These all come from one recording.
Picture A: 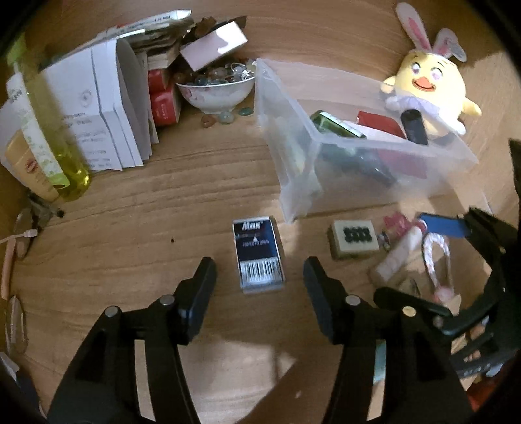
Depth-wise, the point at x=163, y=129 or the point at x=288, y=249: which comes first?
The point at x=288, y=249
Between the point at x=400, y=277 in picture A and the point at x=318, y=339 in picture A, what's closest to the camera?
The point at x=318, y=339 in picture A
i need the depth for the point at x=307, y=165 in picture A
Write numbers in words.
Ten centimetres
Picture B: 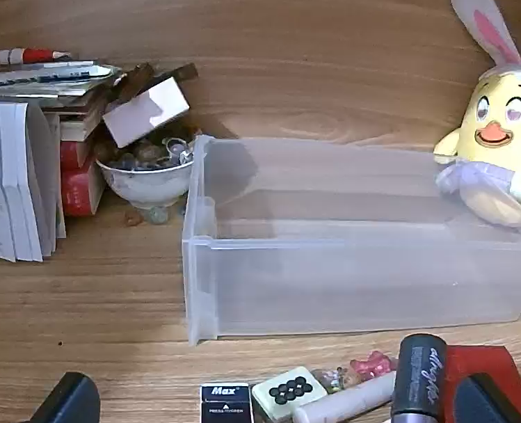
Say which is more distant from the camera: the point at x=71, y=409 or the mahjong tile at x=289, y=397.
The mahjong tile at x=289, y=397
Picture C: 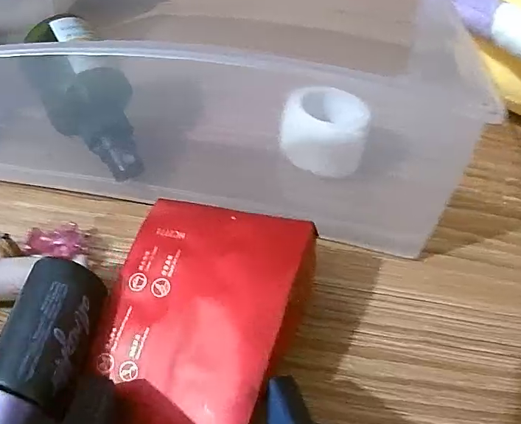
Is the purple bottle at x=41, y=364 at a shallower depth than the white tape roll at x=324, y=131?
Yes
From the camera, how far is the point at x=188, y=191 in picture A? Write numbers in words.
Sixteen centimetres
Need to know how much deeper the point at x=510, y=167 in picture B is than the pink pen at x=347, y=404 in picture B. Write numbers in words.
Sixteen centimetres
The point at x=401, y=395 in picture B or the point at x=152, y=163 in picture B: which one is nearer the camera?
The point at x=401, y=395 in picture B
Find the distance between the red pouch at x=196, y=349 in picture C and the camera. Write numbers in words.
Eleven centimetres
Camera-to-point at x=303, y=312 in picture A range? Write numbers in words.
Eleven centimetres
